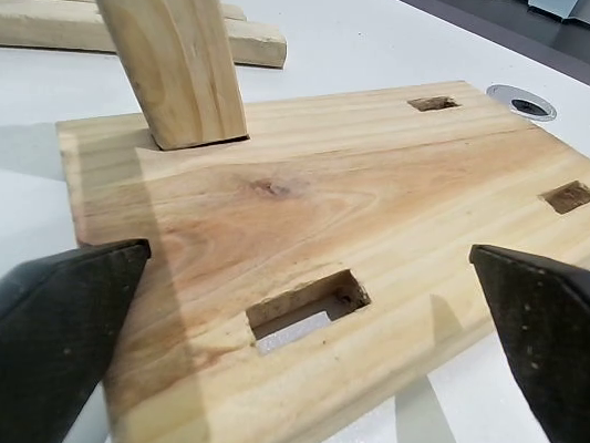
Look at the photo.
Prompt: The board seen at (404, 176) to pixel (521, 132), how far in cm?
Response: Approx. 9.8 centimeters.

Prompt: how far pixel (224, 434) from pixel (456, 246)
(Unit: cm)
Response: Approx. 9.5 centimeters.

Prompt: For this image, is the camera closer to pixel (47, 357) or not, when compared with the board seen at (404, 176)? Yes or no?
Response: Yes.

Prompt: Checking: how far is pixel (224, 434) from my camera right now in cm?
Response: Approx. 7.1 centimeters.

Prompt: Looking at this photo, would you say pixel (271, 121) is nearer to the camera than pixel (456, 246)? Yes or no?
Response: No.

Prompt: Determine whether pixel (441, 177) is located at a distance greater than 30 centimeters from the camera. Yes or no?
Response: No.

